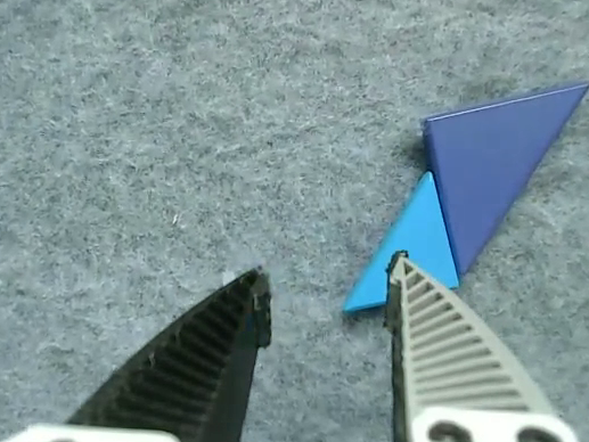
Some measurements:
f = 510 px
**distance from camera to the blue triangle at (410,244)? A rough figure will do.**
15 centimeters

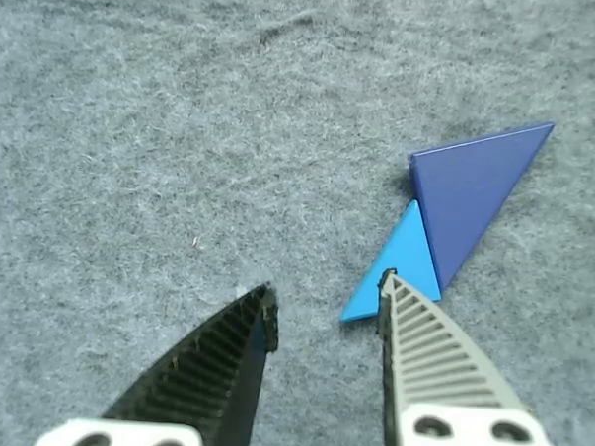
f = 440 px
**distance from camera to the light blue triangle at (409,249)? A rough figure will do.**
15 centimeters

